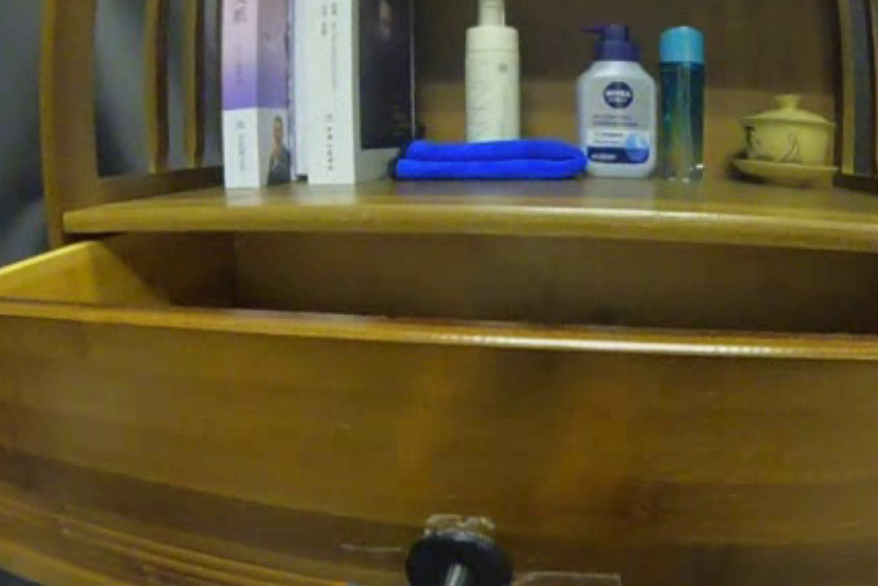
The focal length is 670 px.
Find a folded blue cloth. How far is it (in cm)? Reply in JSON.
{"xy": [489, 160], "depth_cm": 46.1}
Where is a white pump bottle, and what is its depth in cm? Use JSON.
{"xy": [491, 60], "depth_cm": 48.7}
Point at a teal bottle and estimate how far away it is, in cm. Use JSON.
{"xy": [680, 96], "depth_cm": 47.1}
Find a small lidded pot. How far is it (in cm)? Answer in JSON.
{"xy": [787, 137], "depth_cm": 45.1}
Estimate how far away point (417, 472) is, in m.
0.165
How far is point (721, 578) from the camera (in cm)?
16.3
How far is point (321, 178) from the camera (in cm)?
45.2
